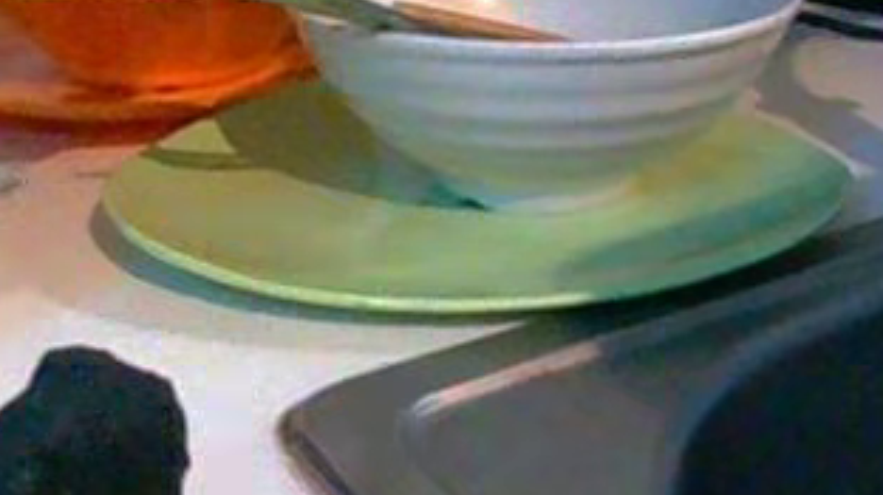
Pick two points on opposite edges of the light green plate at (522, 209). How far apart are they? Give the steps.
Real size ~ 21.8 cm
Edges: (112, 181), (815, 229)
Size in the image = sqrt((815 - 112)**2 + (229 - 181)**2) = 705 px
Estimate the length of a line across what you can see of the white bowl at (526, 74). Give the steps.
Real size ~ 12.1 cm
Edges: (324, 74), (757, 74)
Size in the image = 757 - 324 = 433 px
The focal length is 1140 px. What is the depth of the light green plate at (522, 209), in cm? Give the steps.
Depth = focal length * real size / size in the image = 1140 * 21.8 / 705 = 35.3 cm
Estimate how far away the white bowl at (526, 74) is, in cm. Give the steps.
Depth = focal length * real size / size in the image = 1140 * 12.1 / 433 = 31.9 cm
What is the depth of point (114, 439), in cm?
8.6
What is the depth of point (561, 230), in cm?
33.6
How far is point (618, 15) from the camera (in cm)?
39.2
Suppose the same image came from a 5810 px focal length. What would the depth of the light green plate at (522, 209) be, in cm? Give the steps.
Depth = focal length * real size / size in the image = 5810 * 21.8 / 705 = 179.7 cm
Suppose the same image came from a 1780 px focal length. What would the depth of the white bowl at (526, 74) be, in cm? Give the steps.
Depth = focal length * real size / size in the image = 1780 * 12.1 / 433 = 49.7 cm
